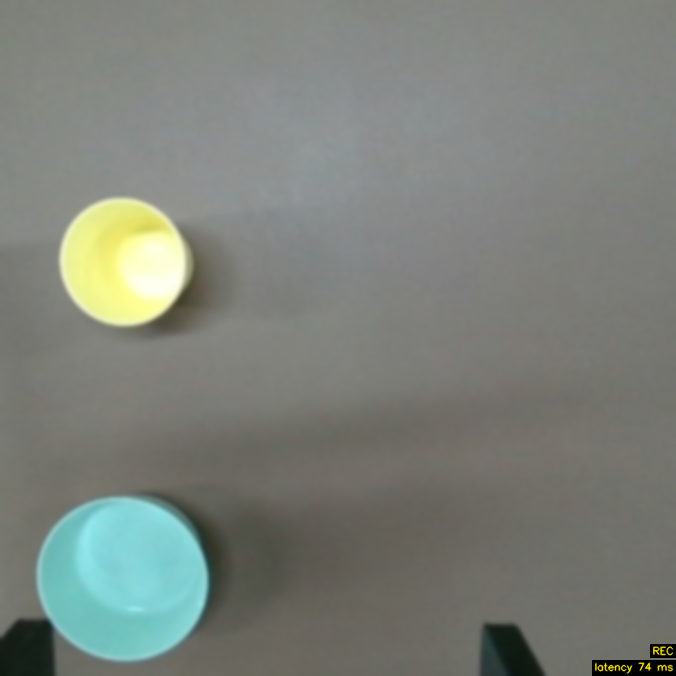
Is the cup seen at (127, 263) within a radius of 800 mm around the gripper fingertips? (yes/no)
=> Yes
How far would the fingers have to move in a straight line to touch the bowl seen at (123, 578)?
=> 417 mm
